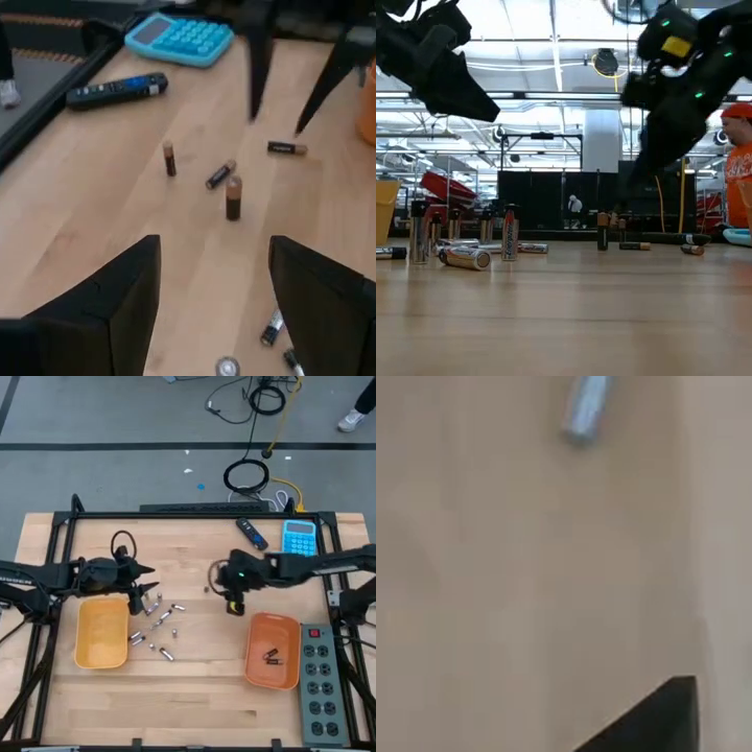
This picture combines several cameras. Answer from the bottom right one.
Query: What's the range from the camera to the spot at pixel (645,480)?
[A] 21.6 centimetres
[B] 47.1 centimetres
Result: [A]
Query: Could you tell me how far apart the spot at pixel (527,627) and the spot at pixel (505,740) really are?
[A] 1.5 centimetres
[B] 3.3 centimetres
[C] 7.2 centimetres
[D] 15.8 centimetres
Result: [B]
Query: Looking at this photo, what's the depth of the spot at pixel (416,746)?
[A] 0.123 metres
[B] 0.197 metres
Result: [B]
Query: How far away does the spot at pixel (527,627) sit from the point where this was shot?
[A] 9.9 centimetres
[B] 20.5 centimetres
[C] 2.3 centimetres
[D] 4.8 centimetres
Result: [B]
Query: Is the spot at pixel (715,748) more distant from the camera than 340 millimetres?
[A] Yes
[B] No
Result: [B]
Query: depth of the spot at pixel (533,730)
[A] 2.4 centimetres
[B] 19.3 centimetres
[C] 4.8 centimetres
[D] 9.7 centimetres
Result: [B]
